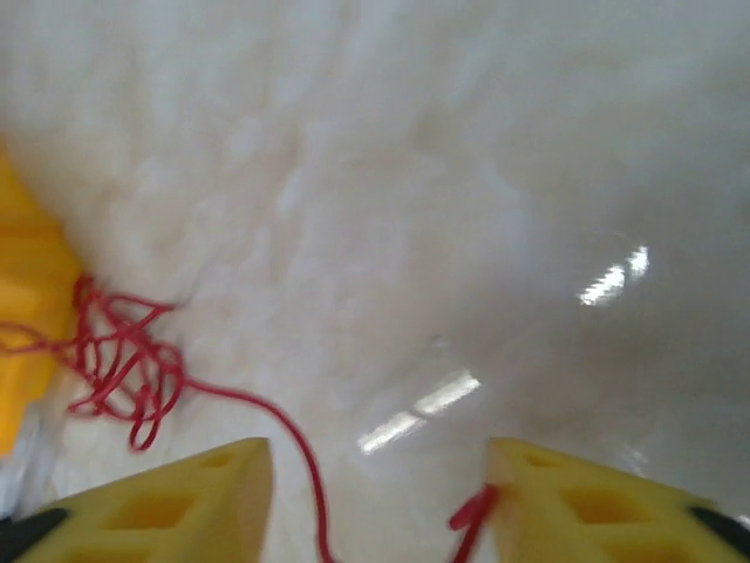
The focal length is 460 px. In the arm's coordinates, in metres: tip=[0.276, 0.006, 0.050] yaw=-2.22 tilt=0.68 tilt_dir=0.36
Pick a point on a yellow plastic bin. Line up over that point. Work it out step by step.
Yellow plastic bin: at (22, 282)
Spot straight below the gripper: (462, 399)
Offset right in the image ≈ -0.189 m
Offset up in the image ≈ 0.026 m
Image right, in the arm's axes = (cos(yaw), sin(yaw)) = (cos(-2.22), sin(-2.22)) = (-0.605, -0.797)
Image up, in the arm's axes = (-sin(yaw), cos(yaw)) = (0.797, -0.605)
Move = offset right × image right + offset up × image up = -0.189 × (-0.605, -0.797) + 0.026 × (0.797, -0.605) = (0.135, 0.135) m
New position = tip + move = (0.276, 0.006) + (0.135, 0.135) = (0.411, 0.141) m
Distance to move = √(0.135² + 0.135²) = 0.191 m
Already lined up (within 0.02 m)? 0.191 ≥ 0.02, so no
